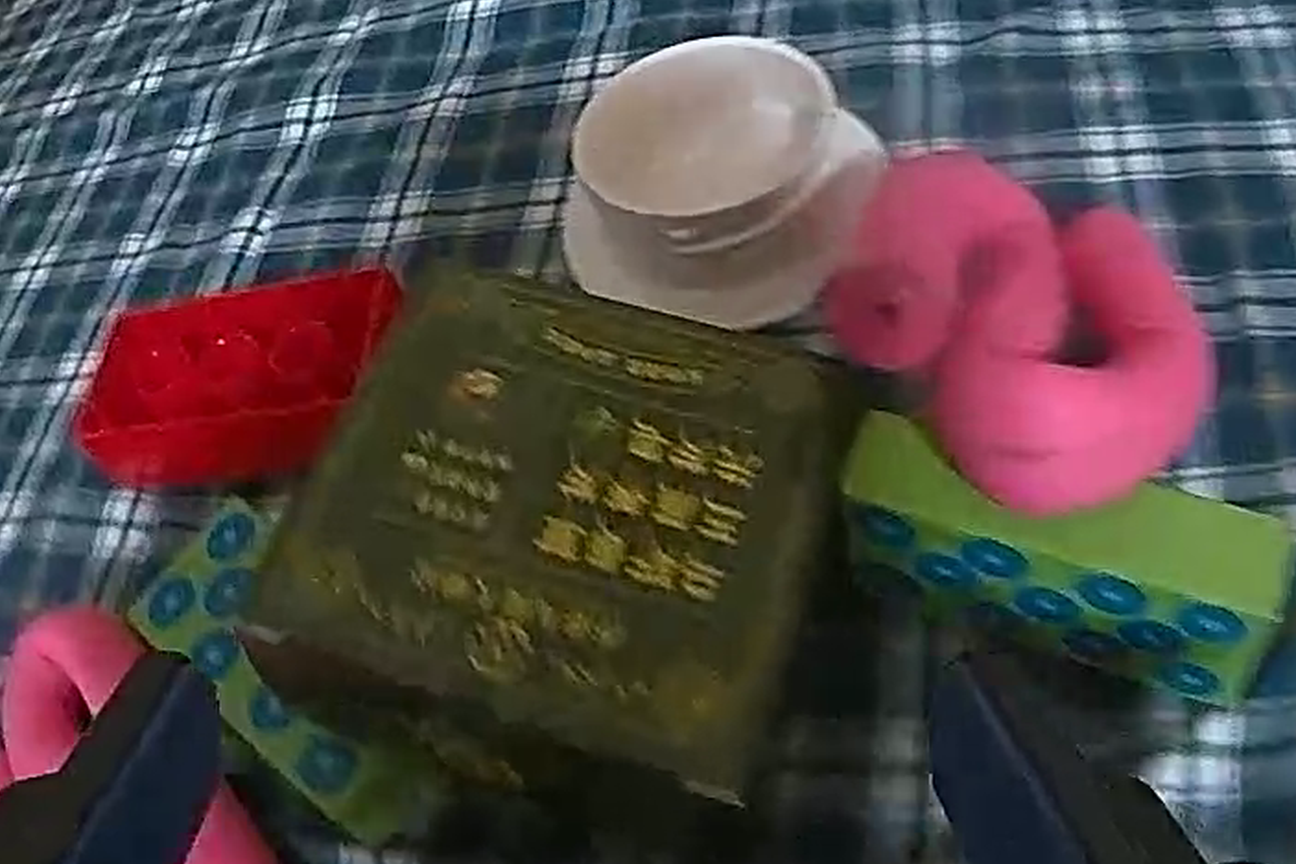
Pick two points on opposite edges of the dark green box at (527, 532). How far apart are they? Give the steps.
True size ≈ 6.4 cm
Opposite edges: (316, 468), (801, 616)
Size in pixels = √((801 - 316)² + (616 - 468)²) = 507 px
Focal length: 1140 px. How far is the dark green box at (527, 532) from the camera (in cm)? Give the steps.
Depth = focal length × true size / size in pixels = 1140 × 6.4 / 507 = 14.4 cm
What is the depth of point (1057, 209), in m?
0.198
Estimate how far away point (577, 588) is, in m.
0.135
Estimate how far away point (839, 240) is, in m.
0.204
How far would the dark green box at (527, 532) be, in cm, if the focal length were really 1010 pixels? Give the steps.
Depth = focal length × true size / size in pixels = 1010 × 6.4 / 507 = 12.7 cm
